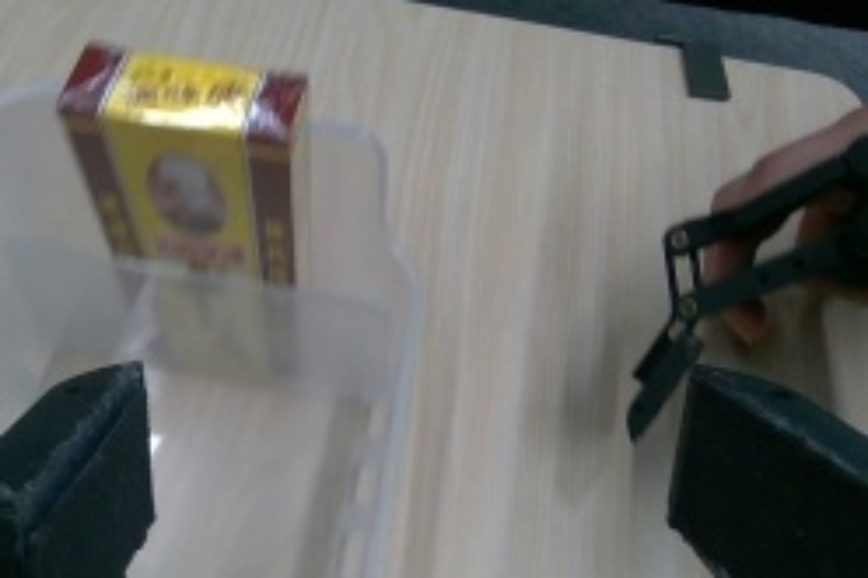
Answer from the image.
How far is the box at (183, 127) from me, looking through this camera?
0.19m.
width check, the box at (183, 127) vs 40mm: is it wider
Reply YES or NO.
YES.
